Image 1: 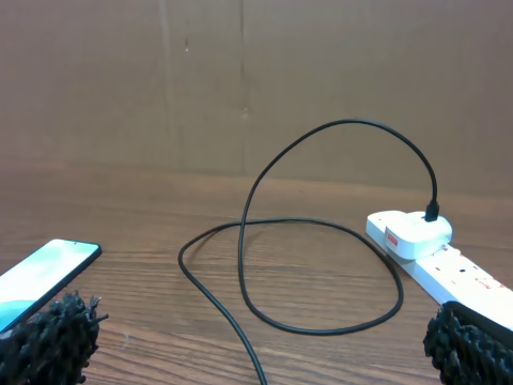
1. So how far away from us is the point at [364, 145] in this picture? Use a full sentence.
Measured from the camera, the point at [364, 145] is 58.8 cm away.
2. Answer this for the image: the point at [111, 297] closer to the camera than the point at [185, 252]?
Yes.
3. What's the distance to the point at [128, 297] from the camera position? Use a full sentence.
The camera sees the point at [128, 297] at a depth of 36.8 cm.
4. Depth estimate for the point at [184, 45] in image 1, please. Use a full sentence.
Relative to the camera, the point at [184, 45] in image 1 sits at a depth of 59.0 cm.
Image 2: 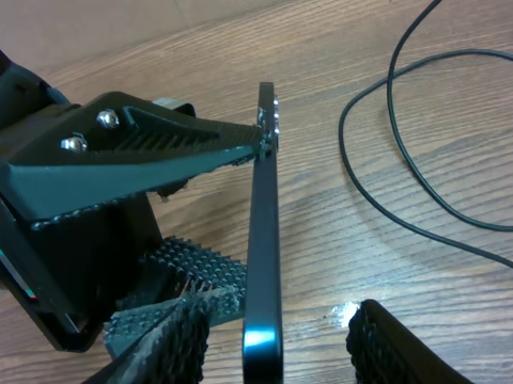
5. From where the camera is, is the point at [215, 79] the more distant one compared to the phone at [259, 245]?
Yes.
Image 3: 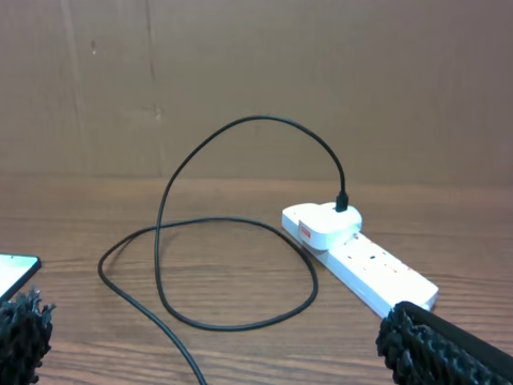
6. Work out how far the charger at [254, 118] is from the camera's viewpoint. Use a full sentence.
Relative to the camera, the charger at [254, 118] sits at a depth of 58.6 cm.
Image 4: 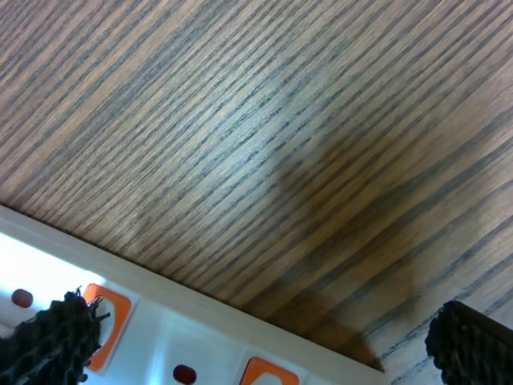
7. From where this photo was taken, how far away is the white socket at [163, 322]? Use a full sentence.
The white socket at [163, 322] lies at roughly 10.1 cm from the camera.
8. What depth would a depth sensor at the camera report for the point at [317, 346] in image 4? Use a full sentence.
Relative to the camera, the point at [317, 346] in image 4 sits at a depth of 11.0 cm.
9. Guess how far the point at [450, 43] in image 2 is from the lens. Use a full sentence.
Seen from the camera, the point at [450, 43] in image 2 lies at a depth of 36.3 cm.
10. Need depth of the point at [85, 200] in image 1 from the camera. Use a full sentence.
The distance between the lens and the point at [85, 200] in image 1 is 57.7 cm.
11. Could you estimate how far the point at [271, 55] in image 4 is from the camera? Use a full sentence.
From where the picture was taken, the point at [271, 55] in image 4 is about 10.9 cm away.
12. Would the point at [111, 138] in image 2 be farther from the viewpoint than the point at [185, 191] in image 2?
No.
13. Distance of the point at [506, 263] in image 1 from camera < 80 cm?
Yes.
